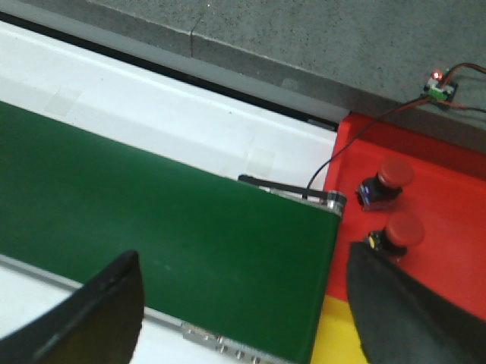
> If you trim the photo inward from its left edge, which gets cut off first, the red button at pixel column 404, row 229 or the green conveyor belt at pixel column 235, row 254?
the green conveyor belt
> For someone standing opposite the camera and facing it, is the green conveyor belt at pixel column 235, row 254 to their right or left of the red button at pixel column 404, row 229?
right
